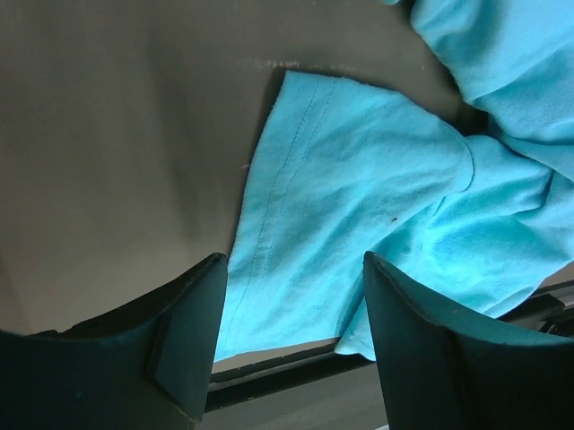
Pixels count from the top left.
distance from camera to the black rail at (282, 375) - 0.263 m
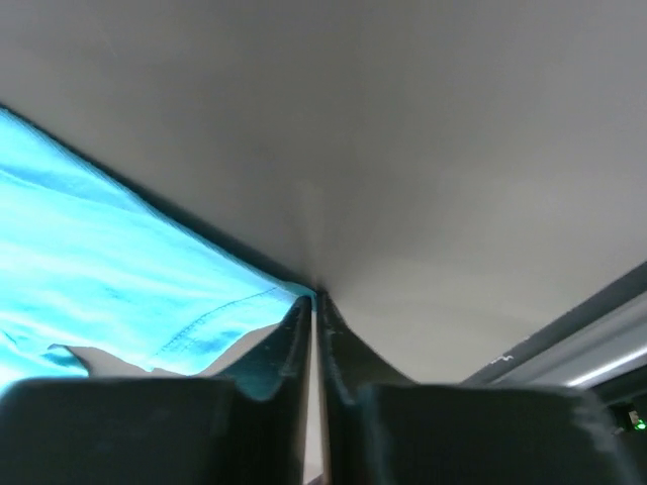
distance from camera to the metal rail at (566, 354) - 0.176 m
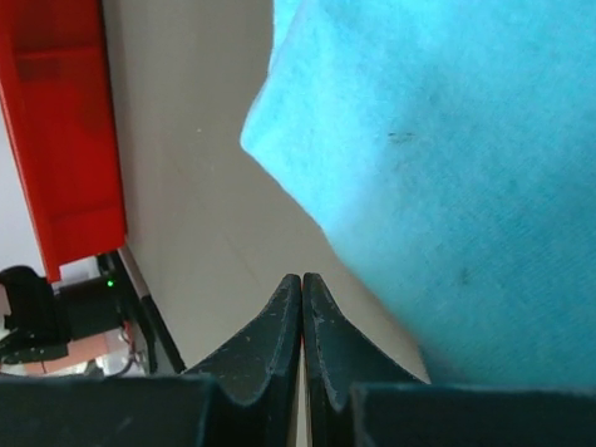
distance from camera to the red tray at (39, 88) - 0.366 m
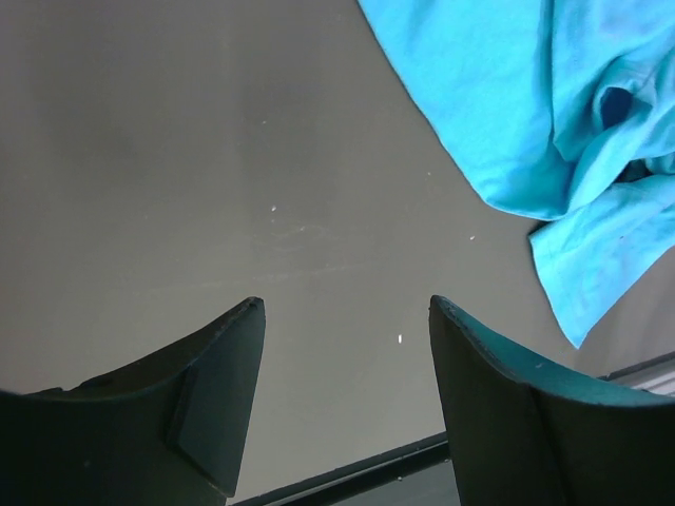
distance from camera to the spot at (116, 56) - 0.169 m
